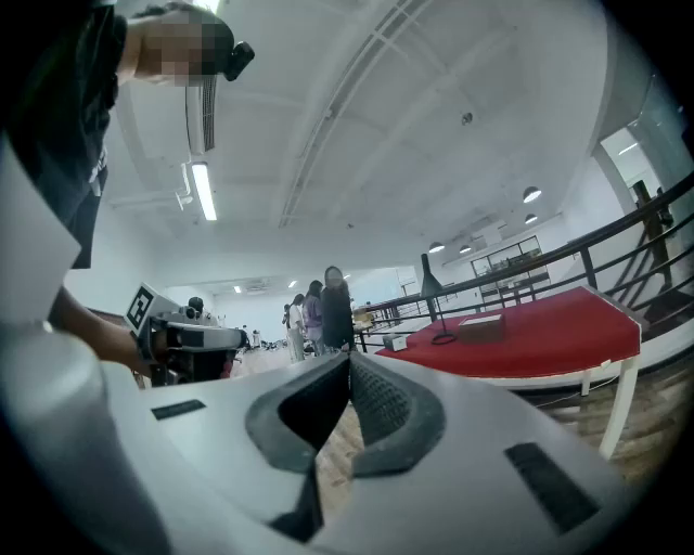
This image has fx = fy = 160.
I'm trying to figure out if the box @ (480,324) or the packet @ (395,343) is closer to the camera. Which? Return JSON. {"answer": "box"}
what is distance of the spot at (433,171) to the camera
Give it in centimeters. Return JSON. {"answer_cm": 342.9}
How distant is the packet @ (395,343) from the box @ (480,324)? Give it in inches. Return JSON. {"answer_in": 18.7}
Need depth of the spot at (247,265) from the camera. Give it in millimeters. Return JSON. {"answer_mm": 3939}
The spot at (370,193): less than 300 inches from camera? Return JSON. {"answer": true}
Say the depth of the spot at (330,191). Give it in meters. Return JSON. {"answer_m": 3.607}
